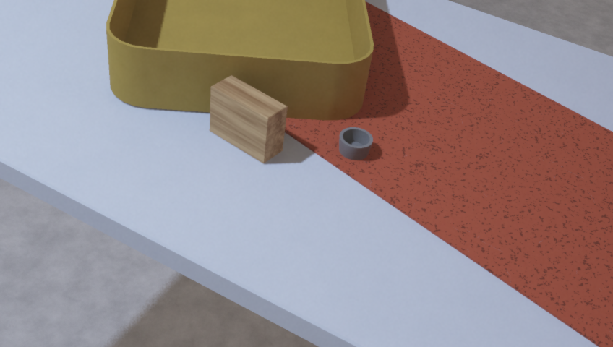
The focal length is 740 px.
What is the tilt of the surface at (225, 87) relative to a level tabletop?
~0 deg.
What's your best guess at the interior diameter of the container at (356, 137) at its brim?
~3 centimetres.
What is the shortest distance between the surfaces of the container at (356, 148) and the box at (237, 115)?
~6 centimetres.
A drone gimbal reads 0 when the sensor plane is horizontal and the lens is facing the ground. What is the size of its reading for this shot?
~50 deg.
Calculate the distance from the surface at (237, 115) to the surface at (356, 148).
~12 centimetres.
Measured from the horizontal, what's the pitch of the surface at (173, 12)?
~0 deg.
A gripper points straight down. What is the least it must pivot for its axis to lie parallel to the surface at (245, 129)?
~0 deg.
